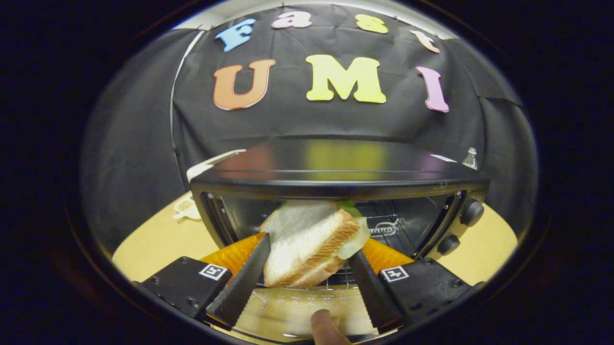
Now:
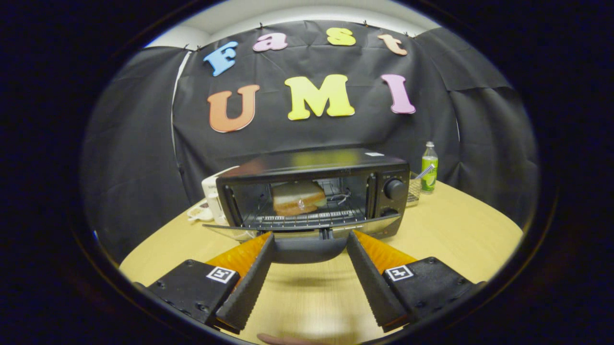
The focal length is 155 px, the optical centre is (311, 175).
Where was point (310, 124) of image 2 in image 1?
[332, 107]
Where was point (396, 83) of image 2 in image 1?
[432, 77]
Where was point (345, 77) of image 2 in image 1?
[377, 62]
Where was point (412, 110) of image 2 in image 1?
[446, 109]
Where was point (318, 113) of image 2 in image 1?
[344, 95]
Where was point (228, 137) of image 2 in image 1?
[232, 115]
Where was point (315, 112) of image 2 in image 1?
[340, 94]
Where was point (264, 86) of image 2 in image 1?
[281, 62]
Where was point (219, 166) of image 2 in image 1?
[219, 148]
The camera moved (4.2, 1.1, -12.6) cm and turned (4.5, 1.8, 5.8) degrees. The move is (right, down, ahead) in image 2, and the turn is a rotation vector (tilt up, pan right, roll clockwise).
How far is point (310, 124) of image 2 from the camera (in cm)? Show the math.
Match in image 1: (332, 107)
Lens distortion: too large to triangulate
Depth: about 68.0 cm
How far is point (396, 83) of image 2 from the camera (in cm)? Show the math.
Match in image 1: (432, 77)
Lens distortion: too large to triangulate
Depth: about 57.3 cm
